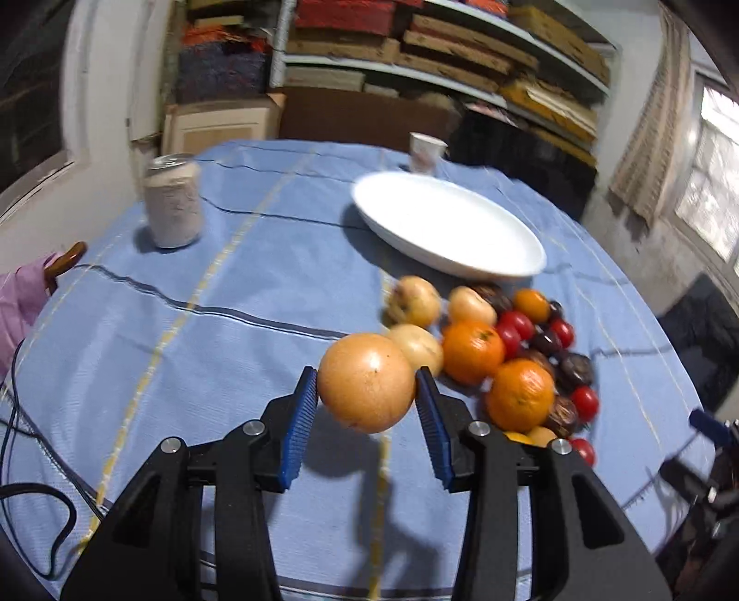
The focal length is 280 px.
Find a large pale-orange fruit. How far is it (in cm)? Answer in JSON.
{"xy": [366, 382], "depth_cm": 10.4}
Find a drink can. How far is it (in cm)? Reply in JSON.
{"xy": [173, 201], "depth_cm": 20.9}
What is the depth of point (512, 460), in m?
0.057
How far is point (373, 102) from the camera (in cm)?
111.2
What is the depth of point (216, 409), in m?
0.143
